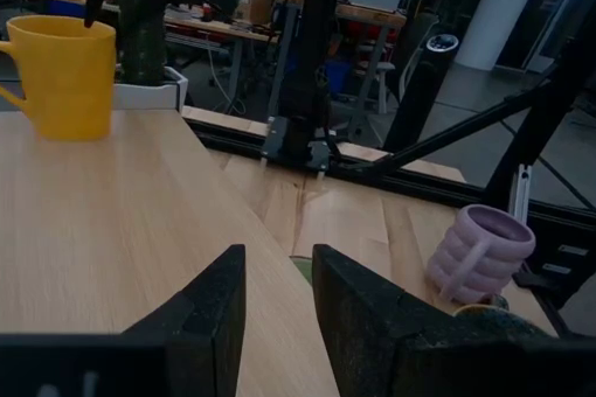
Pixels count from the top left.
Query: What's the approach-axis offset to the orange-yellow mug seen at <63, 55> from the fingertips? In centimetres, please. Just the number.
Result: 23.8
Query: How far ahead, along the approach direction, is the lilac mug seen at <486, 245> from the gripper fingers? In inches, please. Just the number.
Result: 11.0
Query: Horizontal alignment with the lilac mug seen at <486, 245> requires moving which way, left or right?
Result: right
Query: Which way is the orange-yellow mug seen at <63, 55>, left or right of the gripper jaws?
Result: left
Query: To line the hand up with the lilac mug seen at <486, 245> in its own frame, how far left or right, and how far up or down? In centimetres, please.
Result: right: 25.4, down: 13.7
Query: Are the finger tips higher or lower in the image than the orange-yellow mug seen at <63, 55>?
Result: lower
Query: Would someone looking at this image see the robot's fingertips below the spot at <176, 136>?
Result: yes
